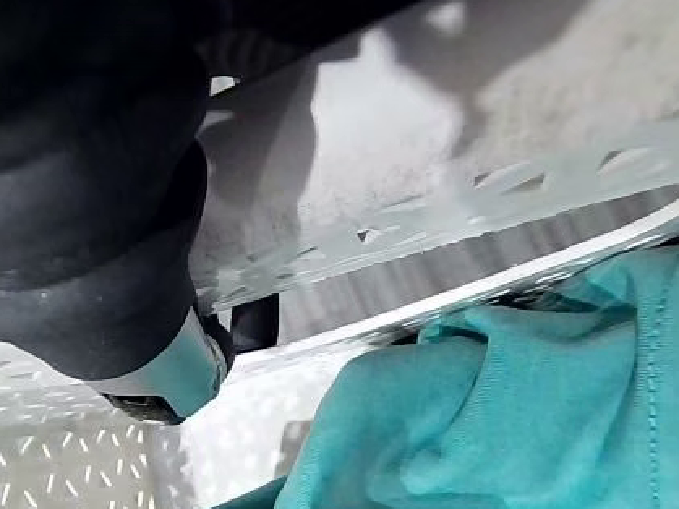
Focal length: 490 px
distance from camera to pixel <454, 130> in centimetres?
7.6 centimeters
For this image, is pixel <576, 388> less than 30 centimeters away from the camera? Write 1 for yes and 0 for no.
1
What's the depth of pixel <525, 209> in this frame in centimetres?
9.4 centimeters
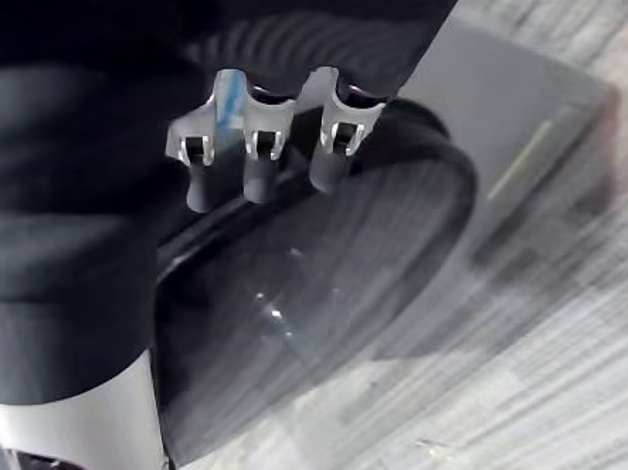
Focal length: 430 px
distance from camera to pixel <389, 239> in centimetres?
34.1 centimeters
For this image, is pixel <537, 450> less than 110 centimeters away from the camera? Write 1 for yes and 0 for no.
1
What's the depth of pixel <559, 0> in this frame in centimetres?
58.1 centimeters
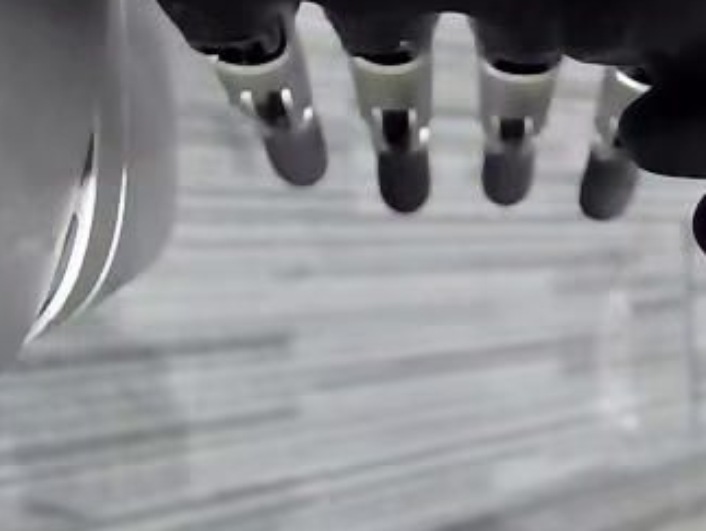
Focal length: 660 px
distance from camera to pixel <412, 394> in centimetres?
69.3 centimeters
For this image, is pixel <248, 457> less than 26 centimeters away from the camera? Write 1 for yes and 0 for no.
0
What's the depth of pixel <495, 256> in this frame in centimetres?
74.0 centimeters
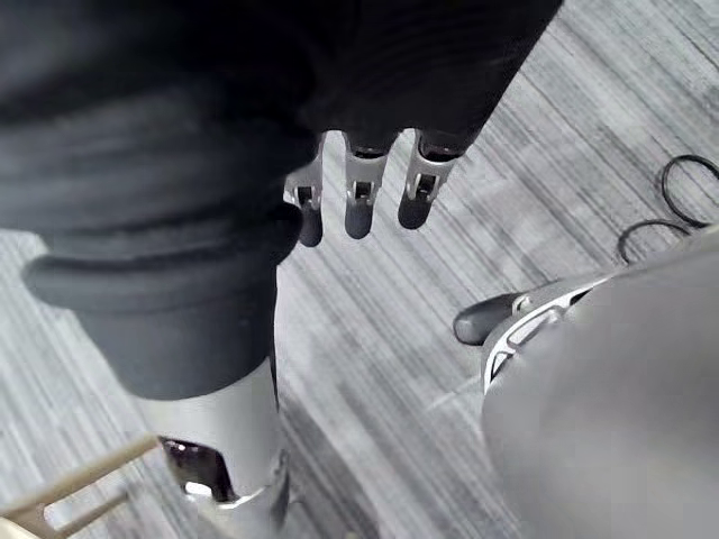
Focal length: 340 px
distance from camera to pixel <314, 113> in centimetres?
5.4 centimeters
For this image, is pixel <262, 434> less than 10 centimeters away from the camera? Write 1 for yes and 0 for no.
1
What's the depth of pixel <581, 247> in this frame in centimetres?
53.2 centimeters
